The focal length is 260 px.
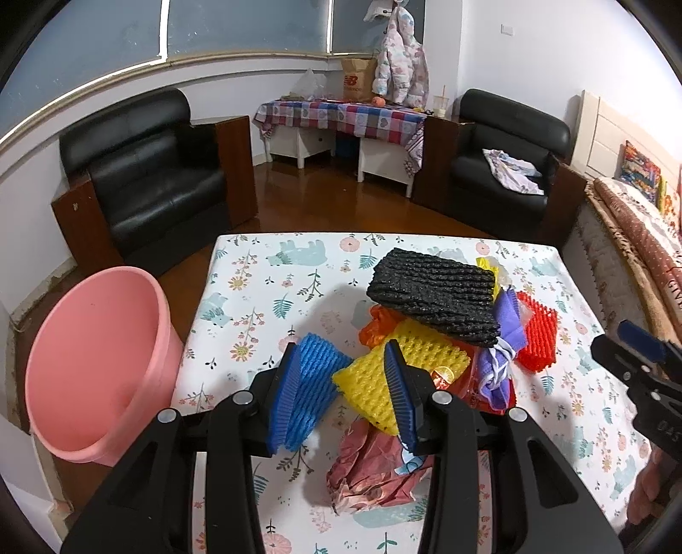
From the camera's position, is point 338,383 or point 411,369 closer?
point 411,369

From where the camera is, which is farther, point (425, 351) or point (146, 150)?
point (146, 150)

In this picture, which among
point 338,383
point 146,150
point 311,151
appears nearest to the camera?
point 338,383

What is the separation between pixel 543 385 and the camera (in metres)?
0.184

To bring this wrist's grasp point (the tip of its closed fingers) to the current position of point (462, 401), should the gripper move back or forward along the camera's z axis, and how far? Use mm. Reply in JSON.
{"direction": "back", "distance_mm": 59}

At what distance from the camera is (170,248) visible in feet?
3.000

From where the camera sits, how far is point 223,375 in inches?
7.49

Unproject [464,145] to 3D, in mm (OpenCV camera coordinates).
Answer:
(692, -765, 1233)

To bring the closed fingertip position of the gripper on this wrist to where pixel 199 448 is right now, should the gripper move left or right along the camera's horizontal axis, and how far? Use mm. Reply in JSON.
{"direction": "left", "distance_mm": 44}

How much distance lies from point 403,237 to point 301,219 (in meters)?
1.058

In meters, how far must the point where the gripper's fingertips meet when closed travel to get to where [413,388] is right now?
0.055

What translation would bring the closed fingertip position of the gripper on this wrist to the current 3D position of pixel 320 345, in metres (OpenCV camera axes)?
(-0.018, 0.017, 0.075)

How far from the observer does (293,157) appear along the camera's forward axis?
1.950 meters

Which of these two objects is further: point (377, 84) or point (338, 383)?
point (377, 84)

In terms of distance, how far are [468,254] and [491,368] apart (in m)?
0.191

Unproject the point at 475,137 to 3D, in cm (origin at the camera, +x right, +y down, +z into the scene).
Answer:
(85.1, -91.9, 133.9)

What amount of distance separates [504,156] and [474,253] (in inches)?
49.61

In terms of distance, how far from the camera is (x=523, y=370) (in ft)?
0.651

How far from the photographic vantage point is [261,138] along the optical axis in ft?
6.083

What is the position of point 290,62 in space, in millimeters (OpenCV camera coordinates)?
(-433, -1785, 1566)

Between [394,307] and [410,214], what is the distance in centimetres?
133.4

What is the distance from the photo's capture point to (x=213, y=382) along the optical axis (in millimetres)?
184

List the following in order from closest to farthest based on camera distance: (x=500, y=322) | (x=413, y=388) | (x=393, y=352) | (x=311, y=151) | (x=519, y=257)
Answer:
(x=413, y=388) → (x=393, y=352) → (x=500, y=322) → (x=519, y=257) → (x=311, y=151)

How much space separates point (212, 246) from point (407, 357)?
3.763 feet

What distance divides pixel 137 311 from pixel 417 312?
30.8 centimetres

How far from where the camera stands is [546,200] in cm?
94.2

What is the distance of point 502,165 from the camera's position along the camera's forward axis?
1.066 m
